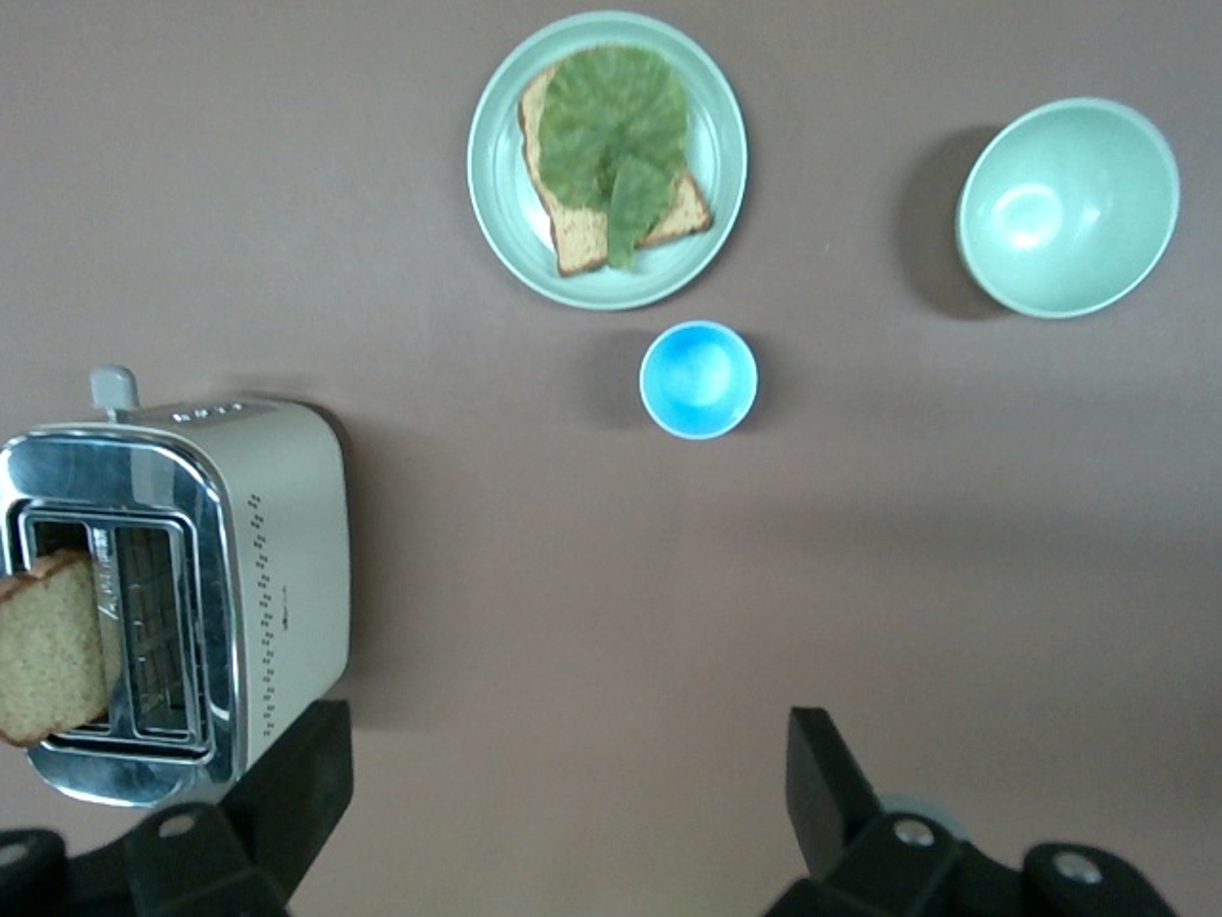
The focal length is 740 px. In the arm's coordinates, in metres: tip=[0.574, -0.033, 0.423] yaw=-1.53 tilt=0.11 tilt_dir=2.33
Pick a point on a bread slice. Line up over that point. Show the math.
Bread slice: pixel (50, 646)
Where the gripper would land: (647, 460)
Offset right in the picture ≈ -0.353 m
Offset up in the picture ≈ -0.080 m
Picture right, in the arm's axes = (cos(yaw), sin(yaw)) = (cos(-1.53), sin(-1.53)) = (0.041, -0.999)
Picture up, in the arm's axes = (-sin(yaw), cos(yaw)) = (0.999, 0.041)
Move = offset right × picture right + offset up × picture up = -0.353 × (0.041, -0.999) + (-0.080) × (0.999, 0.041) = (-0.094, 0.349) m
Goal = tip + move = (0.574, -0.033) + (-0.094, 0.349) = (0.480, 0.316) m
Length of the move = √((-0.094)² + 0.349²) = 0.361 m
Already lined up (within 0.02 m)? 0.361 ≥ 0.02, so no
